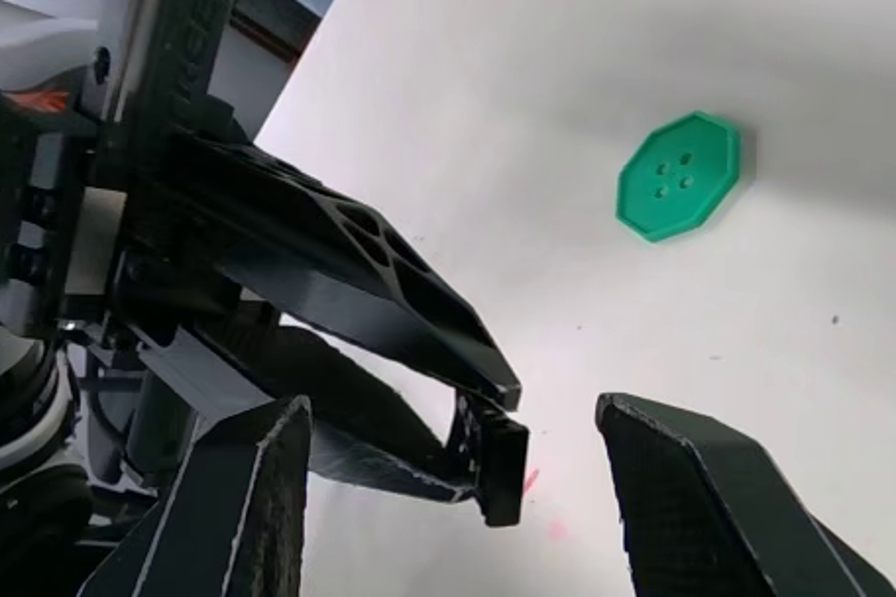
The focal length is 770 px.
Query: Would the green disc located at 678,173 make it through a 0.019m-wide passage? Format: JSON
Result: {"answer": false}
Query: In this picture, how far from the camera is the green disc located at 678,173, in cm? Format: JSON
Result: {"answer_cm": 26.2}
